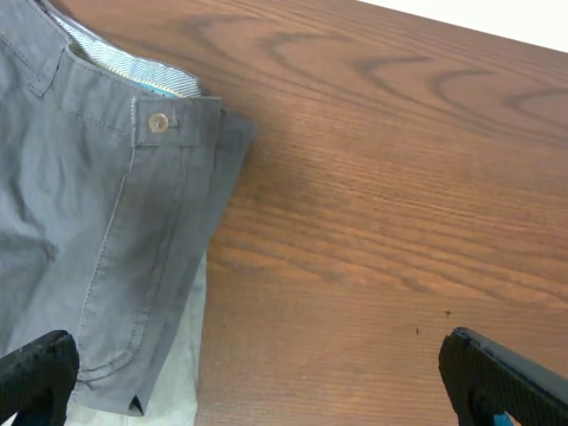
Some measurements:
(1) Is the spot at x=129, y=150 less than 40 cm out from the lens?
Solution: yes
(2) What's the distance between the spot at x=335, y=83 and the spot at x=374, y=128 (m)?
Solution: 0.066
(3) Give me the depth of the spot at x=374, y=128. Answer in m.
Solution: 0.424
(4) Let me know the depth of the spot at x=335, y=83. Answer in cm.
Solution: 42.9
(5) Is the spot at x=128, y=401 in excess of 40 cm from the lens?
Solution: no
